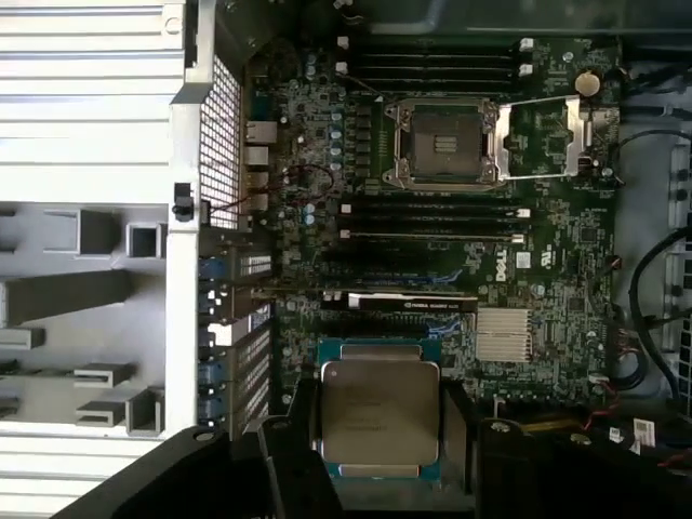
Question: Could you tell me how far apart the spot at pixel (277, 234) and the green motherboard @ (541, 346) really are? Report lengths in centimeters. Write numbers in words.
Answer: twenty-four centimetres

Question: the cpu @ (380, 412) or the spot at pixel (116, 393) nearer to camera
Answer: the cpu @ (380, 412)

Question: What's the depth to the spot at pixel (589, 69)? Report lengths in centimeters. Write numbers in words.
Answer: thirty-five centimetres

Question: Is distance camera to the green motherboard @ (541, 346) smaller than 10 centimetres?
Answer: nope

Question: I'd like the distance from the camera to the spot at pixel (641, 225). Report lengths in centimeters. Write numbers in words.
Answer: thirty-seven centimetres

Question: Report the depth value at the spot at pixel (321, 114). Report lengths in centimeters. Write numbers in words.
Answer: thirty-six centimetres

